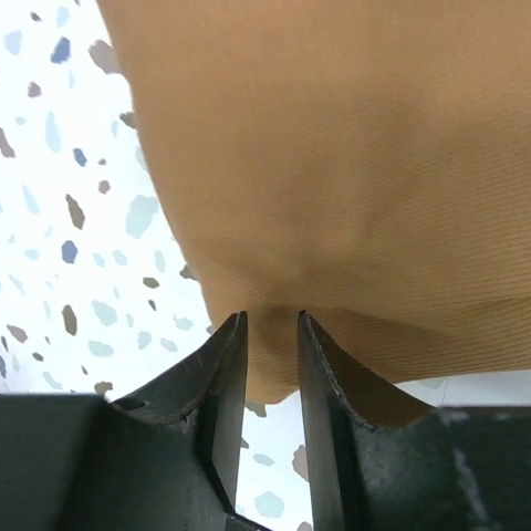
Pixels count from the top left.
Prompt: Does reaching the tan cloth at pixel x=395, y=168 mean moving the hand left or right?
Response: The answer is right.

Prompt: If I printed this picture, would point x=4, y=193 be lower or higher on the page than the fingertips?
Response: Point x=4, y=193 is higher in the picture.

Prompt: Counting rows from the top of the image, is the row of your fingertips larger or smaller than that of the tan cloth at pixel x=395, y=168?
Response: The row number is larger for the fingertips.

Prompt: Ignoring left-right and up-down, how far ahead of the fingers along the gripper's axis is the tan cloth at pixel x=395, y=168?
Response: Still 0.035 meters.

